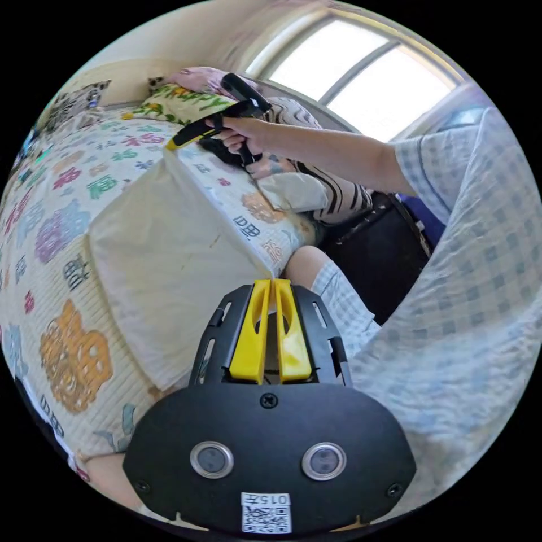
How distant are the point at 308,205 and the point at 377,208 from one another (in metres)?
0.317

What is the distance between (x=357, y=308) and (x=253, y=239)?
33.3 cm

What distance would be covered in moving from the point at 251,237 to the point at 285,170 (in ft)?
1.487

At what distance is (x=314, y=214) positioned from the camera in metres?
0.661

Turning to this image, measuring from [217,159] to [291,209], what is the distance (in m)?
0.428

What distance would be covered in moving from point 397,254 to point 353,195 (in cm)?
32.1

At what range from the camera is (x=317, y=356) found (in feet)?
0.218

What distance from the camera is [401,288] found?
1.787ft

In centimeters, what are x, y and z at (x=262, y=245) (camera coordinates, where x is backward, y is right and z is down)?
(-45.5, -3.4, -9.1)

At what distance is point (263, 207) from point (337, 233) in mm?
398

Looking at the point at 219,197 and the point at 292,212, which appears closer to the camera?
the point at 219,197

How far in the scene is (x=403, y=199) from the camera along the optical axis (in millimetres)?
521

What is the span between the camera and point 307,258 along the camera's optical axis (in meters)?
0.479

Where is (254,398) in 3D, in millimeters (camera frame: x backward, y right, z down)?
(-46, -7, 43)

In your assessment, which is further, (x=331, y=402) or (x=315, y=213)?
(x=315, y=213)

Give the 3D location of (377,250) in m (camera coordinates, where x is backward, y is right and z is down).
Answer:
(-0.594, 0.448, -0.111)

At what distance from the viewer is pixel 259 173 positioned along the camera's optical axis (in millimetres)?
635

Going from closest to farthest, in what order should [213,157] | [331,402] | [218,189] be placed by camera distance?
[331,402] < [218,189] < [213,157]

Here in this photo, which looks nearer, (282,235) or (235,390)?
(235,390)

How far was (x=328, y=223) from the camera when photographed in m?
0.696

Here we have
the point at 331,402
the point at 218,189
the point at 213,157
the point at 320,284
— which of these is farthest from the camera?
the point at 213,157

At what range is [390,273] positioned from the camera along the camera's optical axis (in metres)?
0.561

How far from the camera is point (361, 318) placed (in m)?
0.331
